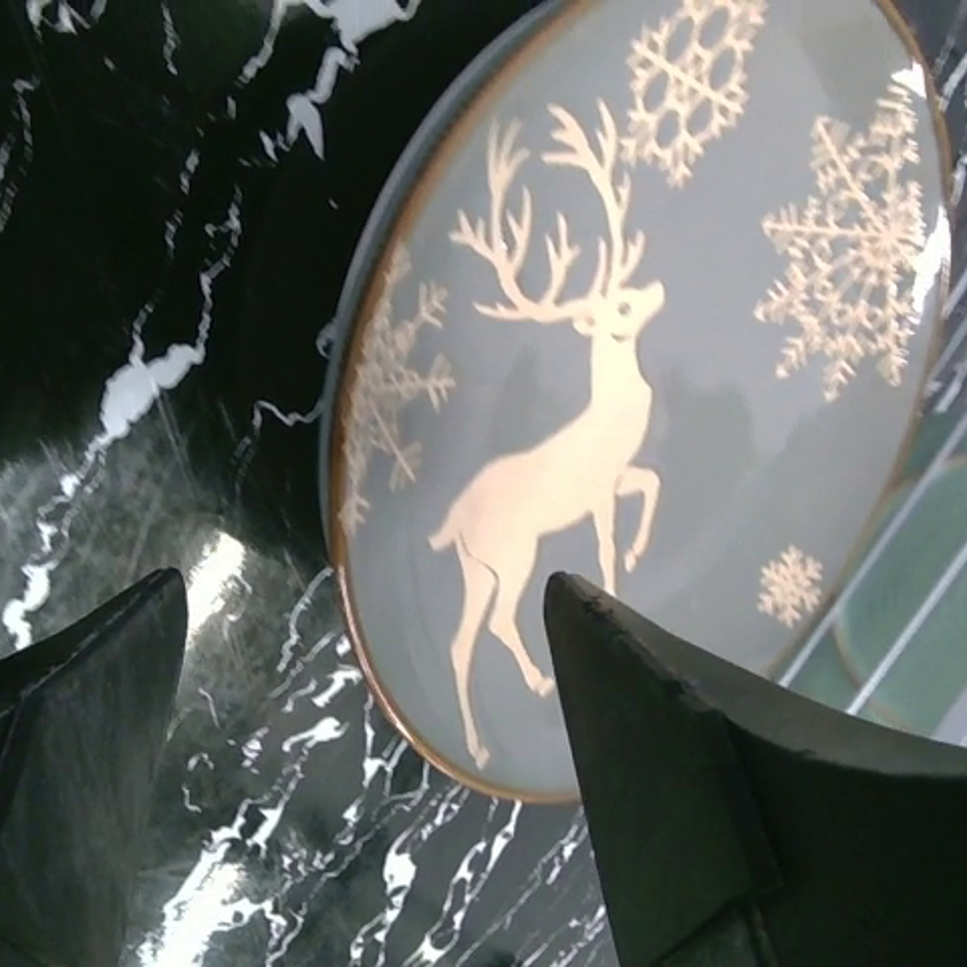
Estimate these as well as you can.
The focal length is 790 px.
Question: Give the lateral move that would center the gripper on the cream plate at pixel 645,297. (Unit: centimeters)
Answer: About 6.6 cm to the right, I think.

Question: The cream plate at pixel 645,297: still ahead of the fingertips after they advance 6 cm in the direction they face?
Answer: Yes.

